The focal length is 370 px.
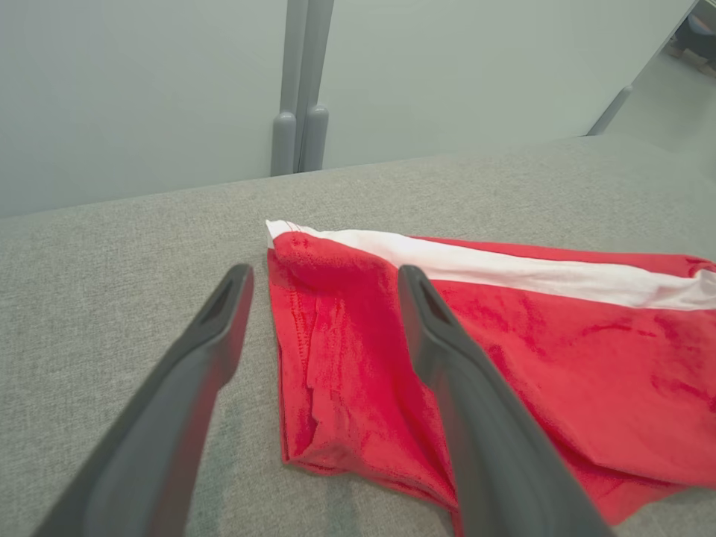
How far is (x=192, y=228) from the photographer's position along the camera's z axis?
0.722ft

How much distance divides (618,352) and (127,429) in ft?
0.807

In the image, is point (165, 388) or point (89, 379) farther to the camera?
point (89, 379)

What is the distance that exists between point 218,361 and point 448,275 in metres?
0.163

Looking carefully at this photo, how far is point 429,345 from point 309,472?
0.111 meters

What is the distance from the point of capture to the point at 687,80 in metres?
1.881

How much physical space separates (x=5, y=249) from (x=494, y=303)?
0.280 metres

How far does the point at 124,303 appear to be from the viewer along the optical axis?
0.587 feet

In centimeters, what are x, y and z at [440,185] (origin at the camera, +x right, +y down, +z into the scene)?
(7.0, -7.2, 32.2)

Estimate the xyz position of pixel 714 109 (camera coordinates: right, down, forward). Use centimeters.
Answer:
(162.0, -72.5, 173.2)

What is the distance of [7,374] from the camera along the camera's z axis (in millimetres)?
145

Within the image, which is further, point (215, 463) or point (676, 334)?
point (676, 334)

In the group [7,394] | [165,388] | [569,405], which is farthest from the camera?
[569,405]

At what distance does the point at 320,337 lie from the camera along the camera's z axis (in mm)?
191

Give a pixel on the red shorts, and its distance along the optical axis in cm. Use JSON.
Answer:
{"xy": [546, 357], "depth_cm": 21.1}

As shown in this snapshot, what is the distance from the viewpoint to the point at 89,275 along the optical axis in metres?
0.183

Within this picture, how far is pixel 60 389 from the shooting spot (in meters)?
0.149

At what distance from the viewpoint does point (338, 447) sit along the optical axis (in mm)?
157
